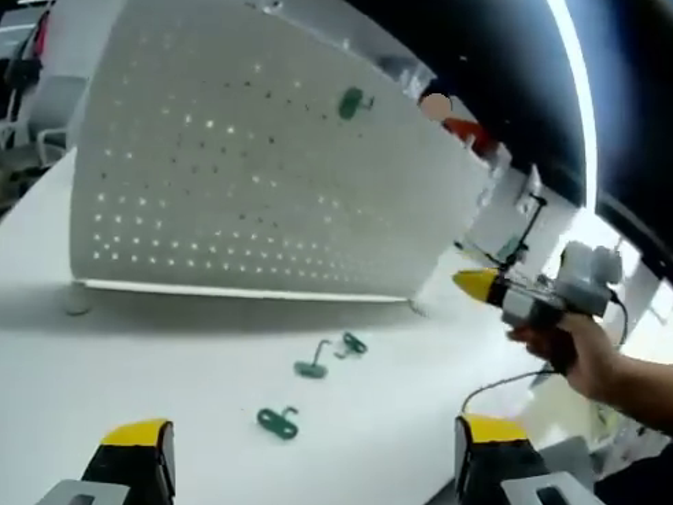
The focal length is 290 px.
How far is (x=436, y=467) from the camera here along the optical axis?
0.284m

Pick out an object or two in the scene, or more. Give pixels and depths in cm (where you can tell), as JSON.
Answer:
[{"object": "cable", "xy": [511, 379]}, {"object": "white perforated mounting plate", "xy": [239, 169], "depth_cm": 31.9}, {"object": "white table", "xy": [74, 361], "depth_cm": 18.7}]

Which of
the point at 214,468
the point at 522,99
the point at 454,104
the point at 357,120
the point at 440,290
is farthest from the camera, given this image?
the point at 454,104

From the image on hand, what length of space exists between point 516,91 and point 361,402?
3.836 metres

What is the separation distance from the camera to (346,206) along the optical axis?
43.8 cm

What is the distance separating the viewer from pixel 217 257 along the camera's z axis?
36.7cm

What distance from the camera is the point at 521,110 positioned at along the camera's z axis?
2.937m

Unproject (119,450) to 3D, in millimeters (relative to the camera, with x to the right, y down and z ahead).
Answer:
(-67, 60, 55)

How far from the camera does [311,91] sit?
30.8cm

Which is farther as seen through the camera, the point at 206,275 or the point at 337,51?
the point at 206,275

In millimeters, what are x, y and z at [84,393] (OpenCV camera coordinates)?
(-232, 123, 169)

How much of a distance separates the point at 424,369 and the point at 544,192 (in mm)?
5316

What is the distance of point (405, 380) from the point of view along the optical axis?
42.1 centimetres

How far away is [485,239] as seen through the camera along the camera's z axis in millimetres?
4510

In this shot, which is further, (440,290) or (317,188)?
(440,290)

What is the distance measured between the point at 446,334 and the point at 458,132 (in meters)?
3.725

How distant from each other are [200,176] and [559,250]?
17.060 ft

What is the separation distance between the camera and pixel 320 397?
0.320 meters
